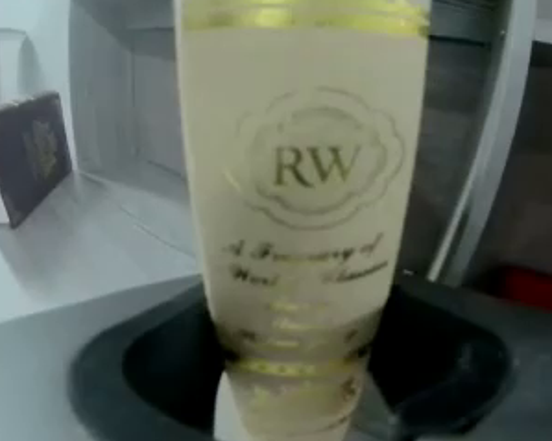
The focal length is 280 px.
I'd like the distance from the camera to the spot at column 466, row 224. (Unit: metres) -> 0.157 m.
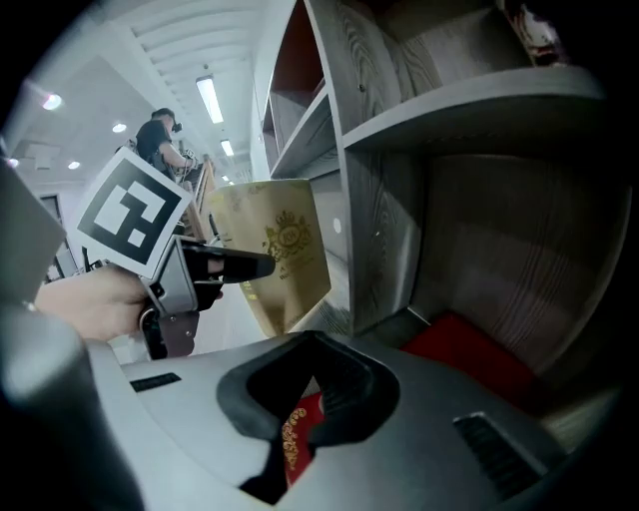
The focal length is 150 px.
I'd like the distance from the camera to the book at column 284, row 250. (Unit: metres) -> 0.207 m.
